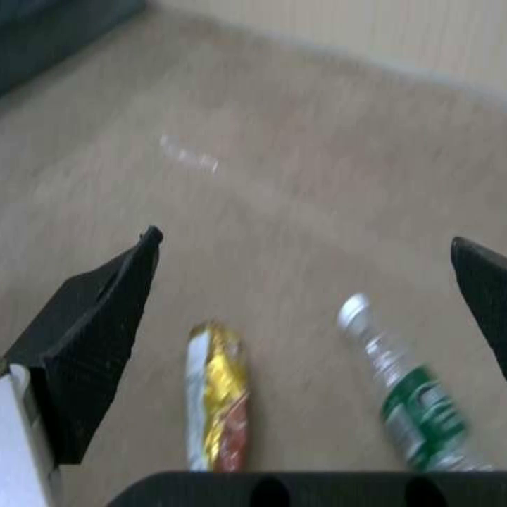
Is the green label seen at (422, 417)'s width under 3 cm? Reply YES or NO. NO
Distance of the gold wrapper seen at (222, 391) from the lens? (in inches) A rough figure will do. 12 in
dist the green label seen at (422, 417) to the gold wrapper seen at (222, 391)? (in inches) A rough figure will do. 7 in
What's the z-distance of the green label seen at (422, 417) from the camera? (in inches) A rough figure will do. 11 in
